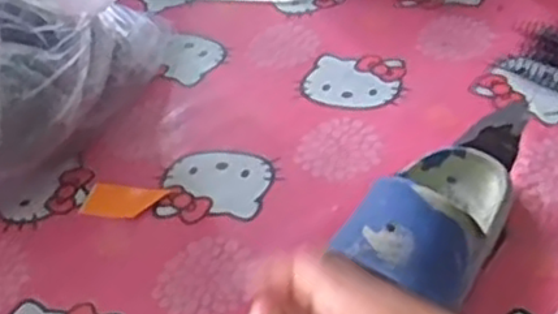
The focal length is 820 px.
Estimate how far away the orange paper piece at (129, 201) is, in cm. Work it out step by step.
Edges: (89, 192), (162, 199)
Real span ≈ 5.3 cm
Apparent span = √((162 − 89)² + (199 − 192)²) = 73 px
Depth = focal length × real span ÷ apparent span = 820 × 5.3 ÷ 73 = 59.5 cm
